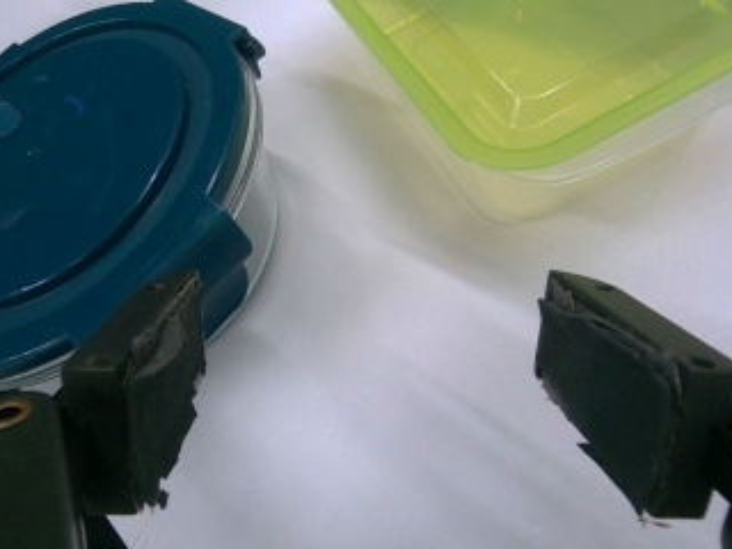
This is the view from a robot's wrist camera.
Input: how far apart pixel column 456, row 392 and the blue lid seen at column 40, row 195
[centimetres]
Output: 14.6
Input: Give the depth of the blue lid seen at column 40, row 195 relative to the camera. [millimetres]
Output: 146
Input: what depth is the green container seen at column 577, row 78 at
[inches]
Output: 8.2
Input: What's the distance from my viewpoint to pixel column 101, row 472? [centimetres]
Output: 6.5
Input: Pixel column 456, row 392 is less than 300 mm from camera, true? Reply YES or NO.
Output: YES
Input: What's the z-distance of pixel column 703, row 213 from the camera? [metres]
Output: 0.171
